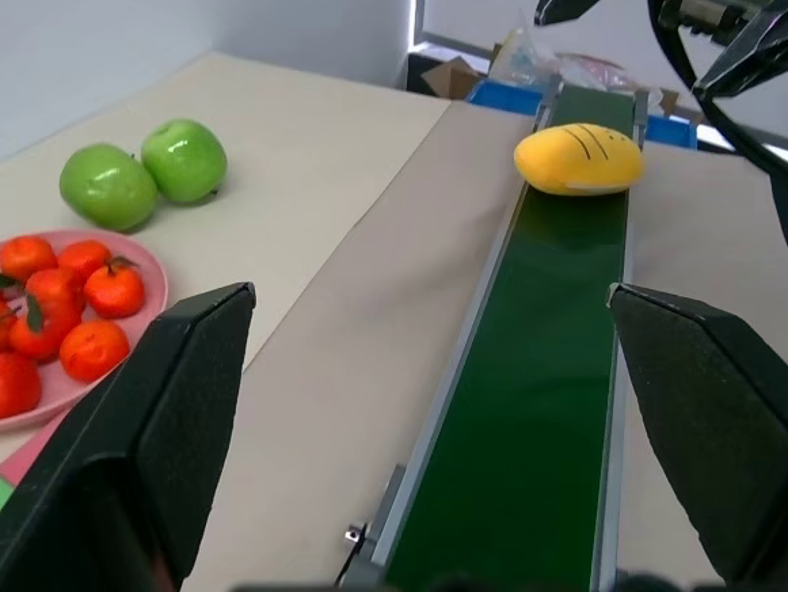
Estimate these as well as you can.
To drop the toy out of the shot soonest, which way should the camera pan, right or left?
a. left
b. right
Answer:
a. left
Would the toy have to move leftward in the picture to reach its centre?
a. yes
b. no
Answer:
a. yes
